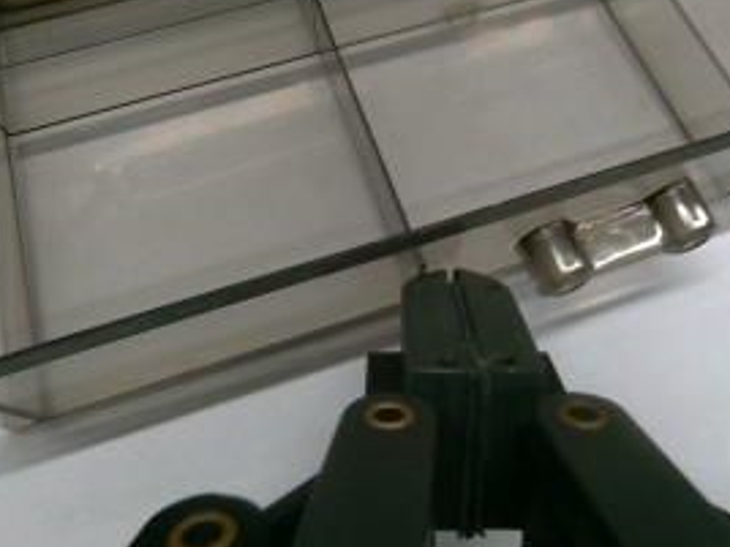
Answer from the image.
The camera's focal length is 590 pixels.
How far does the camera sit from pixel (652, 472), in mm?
58mm
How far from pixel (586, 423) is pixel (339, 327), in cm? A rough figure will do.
6cm
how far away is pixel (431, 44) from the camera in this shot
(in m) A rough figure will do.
0.15m
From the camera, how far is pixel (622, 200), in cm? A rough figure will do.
10cm
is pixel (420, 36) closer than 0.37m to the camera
yes
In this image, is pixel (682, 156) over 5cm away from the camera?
yes
